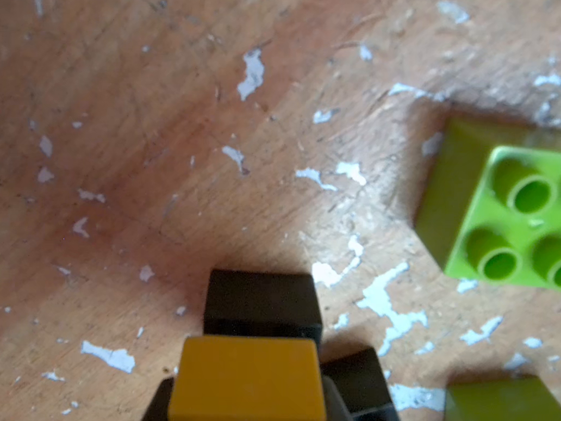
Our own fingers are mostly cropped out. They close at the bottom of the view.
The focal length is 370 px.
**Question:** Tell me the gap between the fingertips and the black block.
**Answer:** 0.9 inches

